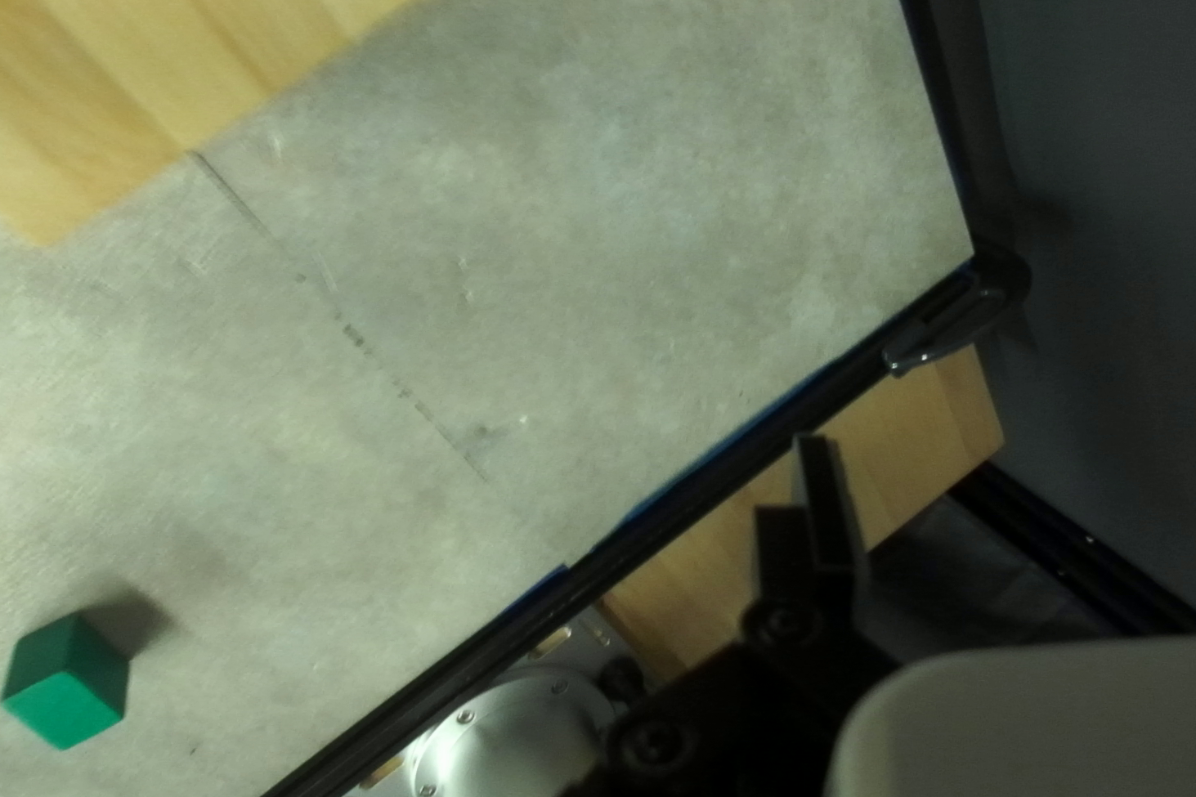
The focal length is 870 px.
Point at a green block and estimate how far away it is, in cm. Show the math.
Position in the image: (64, 694)
Opposite edges: (19, 639), (110, 725)
Span in pixels = sqrt((110 - 19)^2 + (725 - 639)^2) = 125 px
Actual span: about 5.5 cm
Depth = focal length * actual span / span in pixels = 870 * 5.5 / 125 = 38.3 cm
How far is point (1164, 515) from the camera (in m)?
0.653
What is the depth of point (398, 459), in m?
0.425
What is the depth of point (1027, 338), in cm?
66.5
